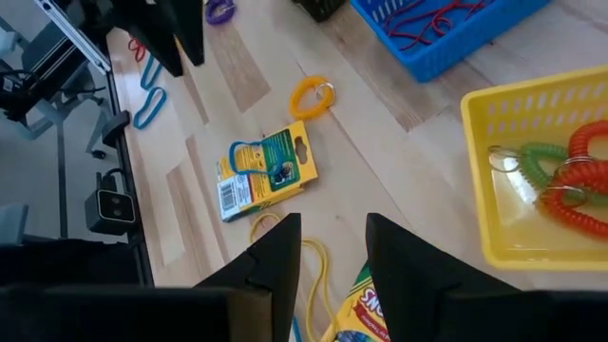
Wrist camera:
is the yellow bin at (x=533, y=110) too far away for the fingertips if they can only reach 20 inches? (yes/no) no
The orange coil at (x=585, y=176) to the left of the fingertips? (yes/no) no
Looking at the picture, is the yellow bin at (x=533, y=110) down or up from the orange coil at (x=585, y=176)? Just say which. up
